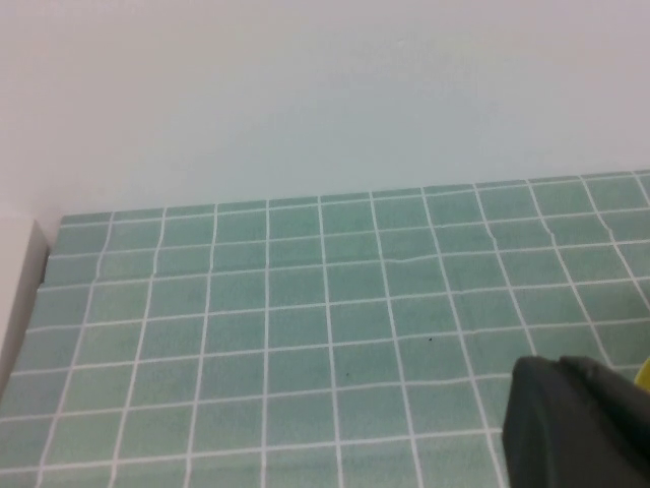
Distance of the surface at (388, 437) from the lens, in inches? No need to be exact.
18 in or so.
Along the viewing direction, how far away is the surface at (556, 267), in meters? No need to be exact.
About 0.56 m.
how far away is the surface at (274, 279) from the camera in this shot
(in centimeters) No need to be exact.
It's roughly 59 cm from the lens.
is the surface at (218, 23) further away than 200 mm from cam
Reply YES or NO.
YES.
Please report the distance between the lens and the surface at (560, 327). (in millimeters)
Maybe 509 mm.
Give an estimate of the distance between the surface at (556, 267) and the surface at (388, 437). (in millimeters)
Just about 230 mm.
